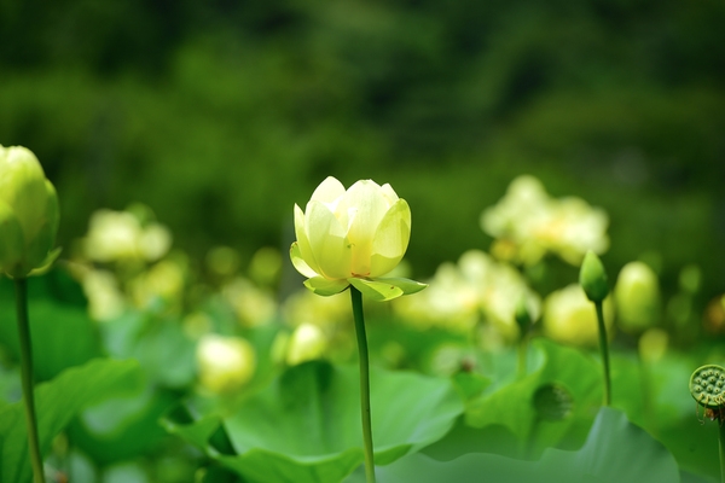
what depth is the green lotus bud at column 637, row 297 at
That's 158cm.
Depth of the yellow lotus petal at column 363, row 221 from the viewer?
The yellow lotus petal at column 363, row 221 sits about 122cm away.
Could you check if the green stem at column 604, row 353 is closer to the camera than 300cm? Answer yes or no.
Yes
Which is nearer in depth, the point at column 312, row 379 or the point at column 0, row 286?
The point at column 312, row 379 is closer.
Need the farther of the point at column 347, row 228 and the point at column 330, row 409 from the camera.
The point at column 330, row 409, I'd say.
